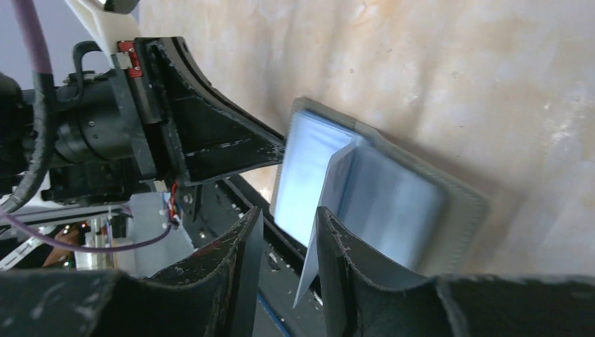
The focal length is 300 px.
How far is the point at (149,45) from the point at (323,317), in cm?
roughly 22.9 cm
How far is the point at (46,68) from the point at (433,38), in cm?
roughly 20.2 cm
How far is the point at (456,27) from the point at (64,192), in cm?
roughly 41.4 cm
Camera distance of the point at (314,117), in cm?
Around 21.2 cm.
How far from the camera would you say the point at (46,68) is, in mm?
It's about 157 mm away.
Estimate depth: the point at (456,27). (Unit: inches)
Approximately 5.7 in.
